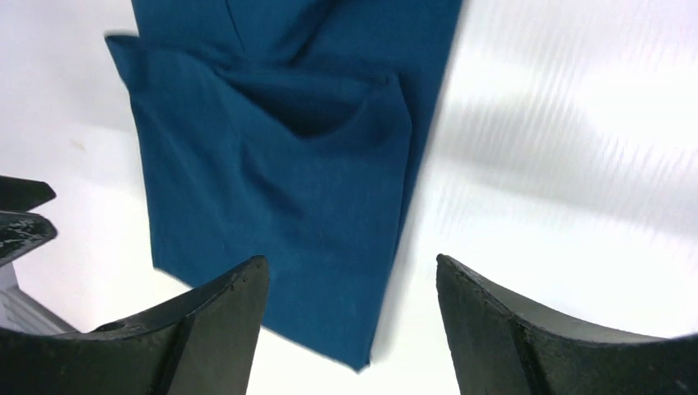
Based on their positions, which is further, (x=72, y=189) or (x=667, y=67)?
(x=72, y=189)

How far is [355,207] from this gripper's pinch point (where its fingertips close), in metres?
0.073

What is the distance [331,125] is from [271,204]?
73 millimetres

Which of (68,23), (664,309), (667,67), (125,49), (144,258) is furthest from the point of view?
(144,258)

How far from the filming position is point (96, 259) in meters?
0.402

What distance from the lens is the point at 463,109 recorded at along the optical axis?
0.581 feet

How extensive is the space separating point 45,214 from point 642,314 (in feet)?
1.884

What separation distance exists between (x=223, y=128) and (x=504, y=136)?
0.588 feet

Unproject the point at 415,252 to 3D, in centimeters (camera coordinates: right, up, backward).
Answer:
(3.6, -3.0, -21.4)

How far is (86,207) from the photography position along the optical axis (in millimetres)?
377

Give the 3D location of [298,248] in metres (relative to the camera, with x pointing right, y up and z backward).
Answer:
(-0.040, -0.031, -0.248)

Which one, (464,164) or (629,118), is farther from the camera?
(464,164)

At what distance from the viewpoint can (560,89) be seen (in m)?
0.156

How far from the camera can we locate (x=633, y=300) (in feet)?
0.555

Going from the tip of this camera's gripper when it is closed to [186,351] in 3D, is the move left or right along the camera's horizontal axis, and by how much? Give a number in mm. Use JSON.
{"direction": "left", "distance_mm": 34}

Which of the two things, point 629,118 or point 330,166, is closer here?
point 629,118

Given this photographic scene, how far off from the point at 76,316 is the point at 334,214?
1.538 feet

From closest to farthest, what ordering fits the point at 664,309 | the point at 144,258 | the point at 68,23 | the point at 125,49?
the point at 664,309
the point at 125,49
the point at 68,23
the point at 144,258

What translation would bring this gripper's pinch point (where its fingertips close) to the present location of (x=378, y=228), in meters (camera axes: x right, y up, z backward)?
(0.015, 0.011, -0.066)

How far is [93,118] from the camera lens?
0.320 metres

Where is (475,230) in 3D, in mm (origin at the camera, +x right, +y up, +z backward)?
(65, -15, -193)

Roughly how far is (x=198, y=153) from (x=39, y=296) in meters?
0.468

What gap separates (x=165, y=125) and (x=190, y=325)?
9.24 inches

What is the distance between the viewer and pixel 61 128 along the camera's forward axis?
351 mm

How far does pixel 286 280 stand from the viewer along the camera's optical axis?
26.3cm

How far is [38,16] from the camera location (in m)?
0.312

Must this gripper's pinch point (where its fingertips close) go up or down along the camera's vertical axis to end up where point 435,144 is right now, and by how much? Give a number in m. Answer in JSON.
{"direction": "up", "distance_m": 0.057}
